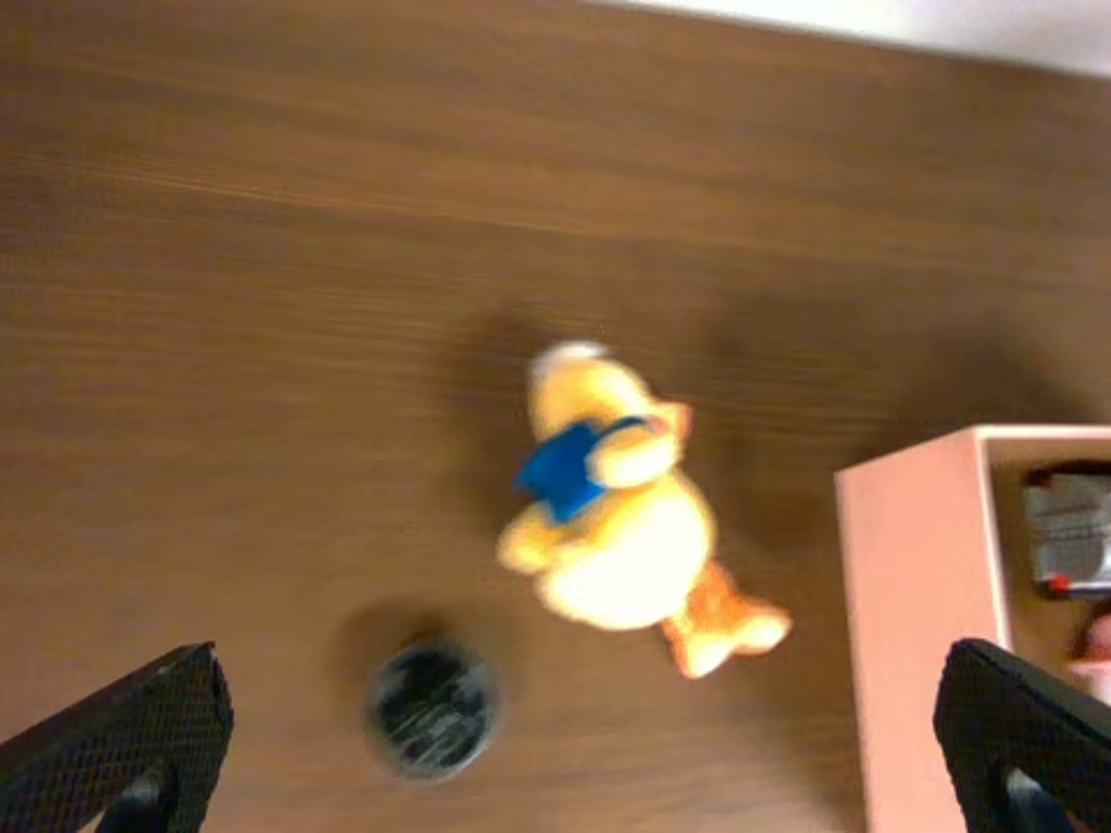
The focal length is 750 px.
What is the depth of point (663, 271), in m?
0.390
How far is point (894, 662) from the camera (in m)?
0.319
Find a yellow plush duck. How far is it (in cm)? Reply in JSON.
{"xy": [609, 542], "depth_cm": 28.9}
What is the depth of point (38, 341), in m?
0.331
